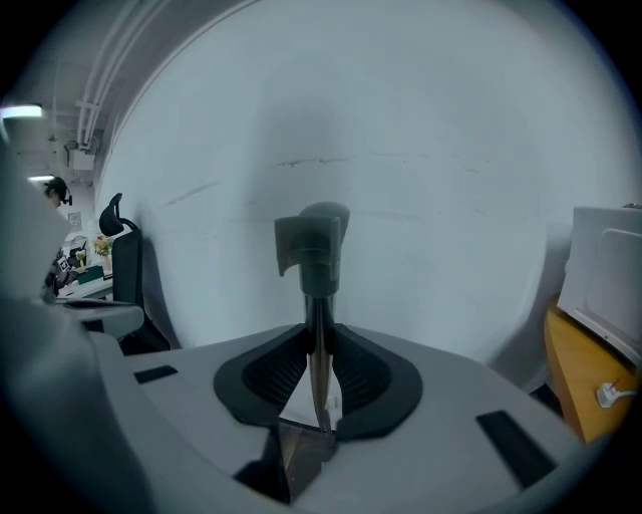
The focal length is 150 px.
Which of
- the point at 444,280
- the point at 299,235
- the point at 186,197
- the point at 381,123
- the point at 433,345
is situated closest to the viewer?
the point at 299,235

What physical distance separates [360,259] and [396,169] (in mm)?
172

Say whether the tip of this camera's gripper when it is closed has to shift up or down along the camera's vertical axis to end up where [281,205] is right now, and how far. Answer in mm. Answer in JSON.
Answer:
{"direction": "up", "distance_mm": 150}

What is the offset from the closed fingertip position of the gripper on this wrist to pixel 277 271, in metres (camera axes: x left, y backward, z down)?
(0.089, -0.212, -0.016)

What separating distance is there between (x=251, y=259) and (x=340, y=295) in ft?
0.702

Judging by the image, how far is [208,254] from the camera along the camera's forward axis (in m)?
0.364

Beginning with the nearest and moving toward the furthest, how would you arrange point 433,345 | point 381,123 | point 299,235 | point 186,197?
point 299,235 → point 381,123 → point 433,345 → point 186,197

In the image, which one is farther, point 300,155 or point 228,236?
point 228,236

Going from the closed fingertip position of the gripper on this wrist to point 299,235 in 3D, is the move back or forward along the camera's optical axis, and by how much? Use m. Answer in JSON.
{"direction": "back", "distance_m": 0.027}

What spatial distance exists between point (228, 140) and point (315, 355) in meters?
0.454

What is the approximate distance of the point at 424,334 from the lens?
27.1cm

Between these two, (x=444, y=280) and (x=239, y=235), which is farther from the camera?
(x=239, y=235)

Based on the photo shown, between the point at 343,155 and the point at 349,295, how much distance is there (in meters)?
0.263

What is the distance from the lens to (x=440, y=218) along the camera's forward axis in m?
0.224

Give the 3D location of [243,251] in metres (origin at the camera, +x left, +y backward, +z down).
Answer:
(0.184, -0.330, -0.007)

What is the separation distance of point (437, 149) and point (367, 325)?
36.8 cm

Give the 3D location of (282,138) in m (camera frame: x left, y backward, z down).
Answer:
(0.079, -0.255, -0.233)

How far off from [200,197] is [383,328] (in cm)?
56.0

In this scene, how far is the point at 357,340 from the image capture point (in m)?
0.076

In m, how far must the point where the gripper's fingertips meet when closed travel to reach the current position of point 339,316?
0.219

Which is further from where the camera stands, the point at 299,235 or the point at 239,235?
the point at 239,235

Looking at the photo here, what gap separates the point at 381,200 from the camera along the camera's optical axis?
0.794ft

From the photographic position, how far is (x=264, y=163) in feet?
0.900

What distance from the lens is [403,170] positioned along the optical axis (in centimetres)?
22.2

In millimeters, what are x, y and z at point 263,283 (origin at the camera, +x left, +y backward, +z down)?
(136, -335, 68)

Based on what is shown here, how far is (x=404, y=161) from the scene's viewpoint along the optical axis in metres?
0.218

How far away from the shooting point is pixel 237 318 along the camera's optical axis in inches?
15.19
